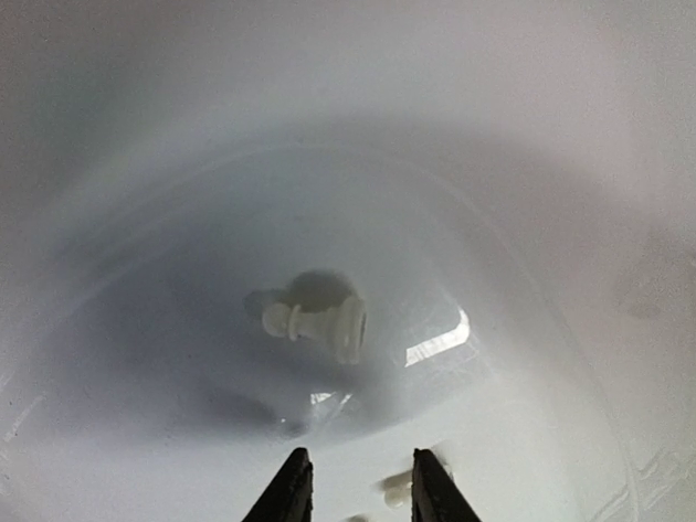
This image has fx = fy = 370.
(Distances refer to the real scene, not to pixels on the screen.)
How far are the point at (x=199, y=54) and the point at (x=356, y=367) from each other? Just about 8.8cm.
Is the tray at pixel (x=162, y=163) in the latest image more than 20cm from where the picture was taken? No
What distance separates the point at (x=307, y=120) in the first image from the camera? Roughly 8.0cm.
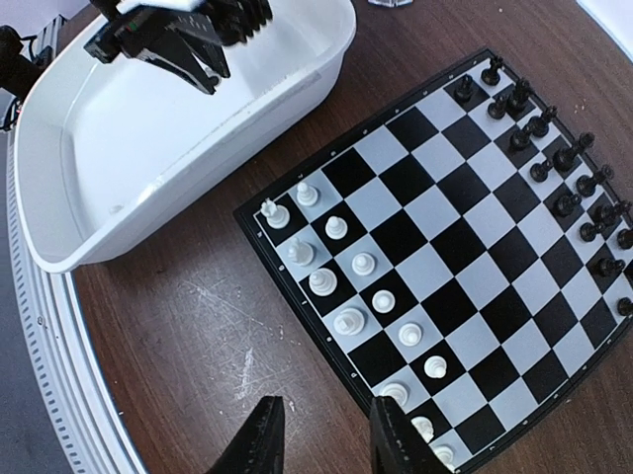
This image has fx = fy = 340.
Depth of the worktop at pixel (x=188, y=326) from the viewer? I'd estimate 26.8cm.
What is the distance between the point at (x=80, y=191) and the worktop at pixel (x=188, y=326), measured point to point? They're about 21.1cm apart.
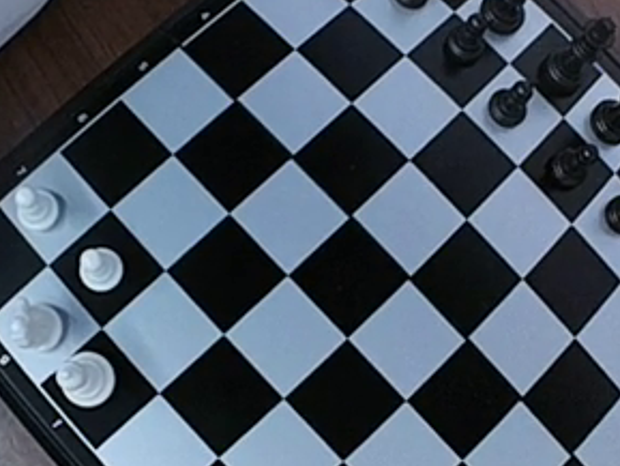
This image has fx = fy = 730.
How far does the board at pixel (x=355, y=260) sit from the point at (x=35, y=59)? Somewhere around 16.0cm.
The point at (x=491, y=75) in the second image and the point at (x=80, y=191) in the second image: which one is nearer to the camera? The point at (x=491, y=75) in the second image, it seems.
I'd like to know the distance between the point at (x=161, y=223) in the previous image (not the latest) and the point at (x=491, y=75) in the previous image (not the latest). About 31.4cm.
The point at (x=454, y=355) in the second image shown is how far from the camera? Approximately 21.6cm.
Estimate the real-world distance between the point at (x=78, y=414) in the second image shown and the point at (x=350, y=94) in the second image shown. Straight line: 44.1cm.
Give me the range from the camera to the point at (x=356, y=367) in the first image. The camera is 9.4cm from the point at (x=356, y=367) in the first image.
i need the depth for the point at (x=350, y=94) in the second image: Approximately 28.6cm.
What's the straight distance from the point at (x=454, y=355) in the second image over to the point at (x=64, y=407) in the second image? roughly 40.9cm
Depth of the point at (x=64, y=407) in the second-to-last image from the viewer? Somewhere near 27.1cm.
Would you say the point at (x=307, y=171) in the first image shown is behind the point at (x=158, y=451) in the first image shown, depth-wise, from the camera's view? No
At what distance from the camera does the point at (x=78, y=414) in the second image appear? The depth is 26.7cm.
